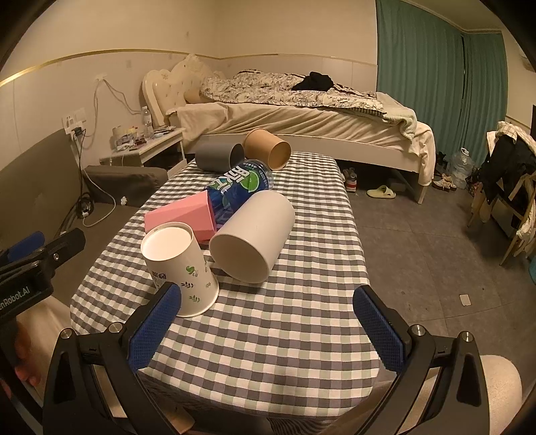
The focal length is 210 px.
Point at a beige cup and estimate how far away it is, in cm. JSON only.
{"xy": [263, 145], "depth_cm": 42.3}
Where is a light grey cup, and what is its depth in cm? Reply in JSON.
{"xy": [213, 157], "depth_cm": 41.9}
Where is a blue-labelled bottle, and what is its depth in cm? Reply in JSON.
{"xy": [231, 189], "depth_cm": 27.4}
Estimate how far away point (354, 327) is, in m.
0.176
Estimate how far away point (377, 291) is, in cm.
74.7
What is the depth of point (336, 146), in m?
1.180
